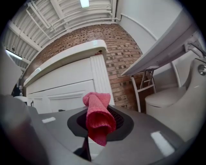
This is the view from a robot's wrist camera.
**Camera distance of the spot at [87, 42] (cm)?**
15.1 cm

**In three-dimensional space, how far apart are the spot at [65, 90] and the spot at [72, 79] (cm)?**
5.5 cm

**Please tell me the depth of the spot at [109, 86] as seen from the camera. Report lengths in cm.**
15.9 cm

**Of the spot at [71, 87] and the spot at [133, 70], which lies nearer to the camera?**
the spot at [71, 87]

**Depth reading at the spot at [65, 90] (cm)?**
16.8 cm

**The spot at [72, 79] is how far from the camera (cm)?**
17.1 cm

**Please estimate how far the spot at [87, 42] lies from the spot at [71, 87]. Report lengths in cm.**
18.3 cm

